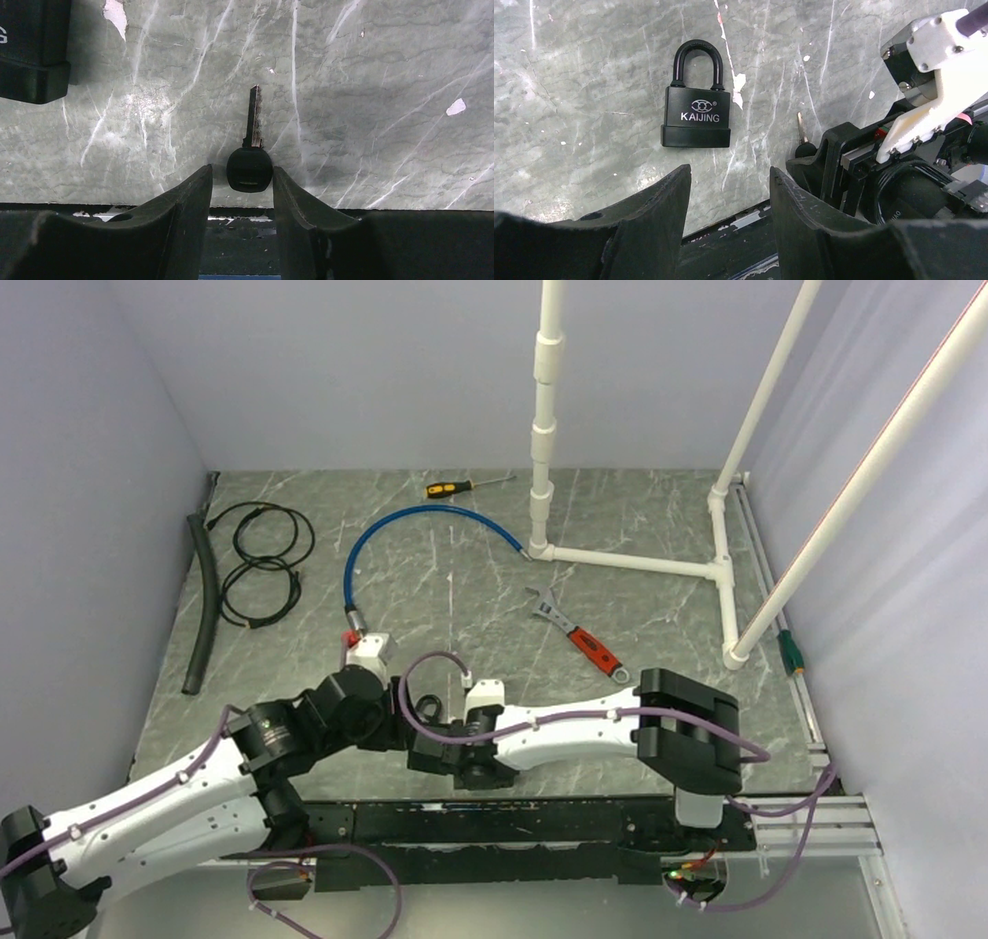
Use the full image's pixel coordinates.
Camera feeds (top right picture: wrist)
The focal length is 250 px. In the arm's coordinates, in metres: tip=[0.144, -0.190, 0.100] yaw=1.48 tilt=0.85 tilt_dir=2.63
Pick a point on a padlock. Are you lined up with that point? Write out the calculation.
Padlock: at (697, 111)
Spot straight below the gripper: (692, 148)
Error right in the picture: about -0.002 m
Error up in the picture: about 0.034 m
Picture right, in the arm's axes = (cos(yaw), sin(yaw)) = (cos(1.48), sin(1.48)) = (0.091, 0.996)
Picture up, in the arm's axes = (-sin(yaw), cos(yaw)) = (-0.996, 0.091)
Move = error right * picture right + error up * picture up = -0.002 * (0.091, 0.996) + 0.034 * (-0.996, 0.091) = (-0.034, 0.001) m
New position = tip + move = (0.144, -0.190) + (-0.034, 0.001) = (0.110, -0.189) m
Length of the move = sqrt((-0.034)^2 + 0.001^2) = 0.034 m
Lined up (within 0.02 m)? 0.034 >= 0.02, so no
